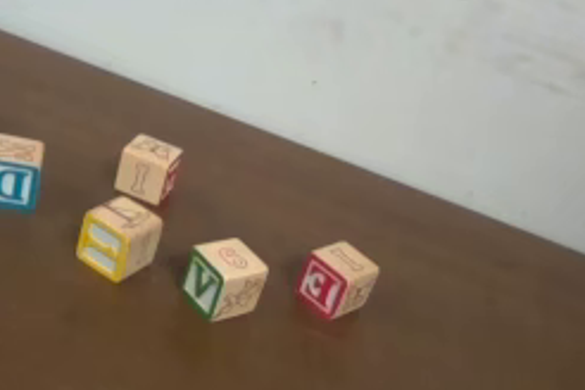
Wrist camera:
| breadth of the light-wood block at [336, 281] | 39 mm |
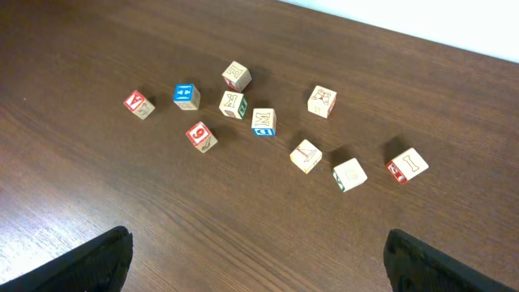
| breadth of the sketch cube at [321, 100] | 35 mm |
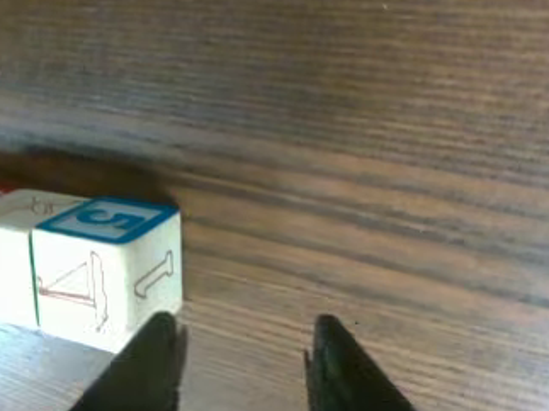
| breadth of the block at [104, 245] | 39 mm |
